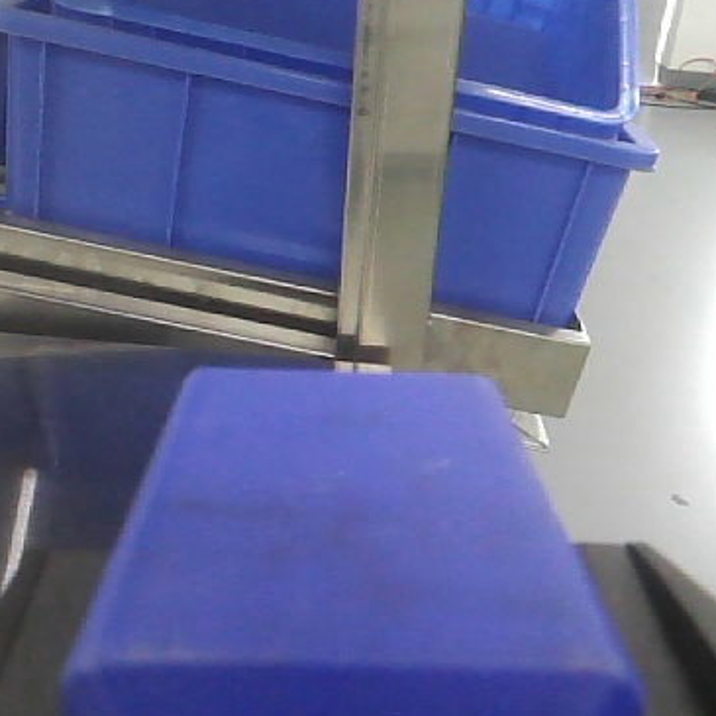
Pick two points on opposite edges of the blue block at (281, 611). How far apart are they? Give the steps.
Physical span ≈ 4.0 cm
Opposite edges: (91, 611), (603, 611)
Apparent span = 603 − 91 = 512 px
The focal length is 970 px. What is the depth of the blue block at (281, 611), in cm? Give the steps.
Depth = focal length × physical span ÷ apparent span = 970 × 4.0 ÷ 512 = 7.6 cm
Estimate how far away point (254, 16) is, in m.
0.95
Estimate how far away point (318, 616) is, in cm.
7.5
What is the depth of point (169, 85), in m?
0.68
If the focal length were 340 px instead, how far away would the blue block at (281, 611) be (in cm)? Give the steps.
Depth = focal length × physical span ÷ apparent span = 340 × 4.0 ÷ 512 = 2.7 cm
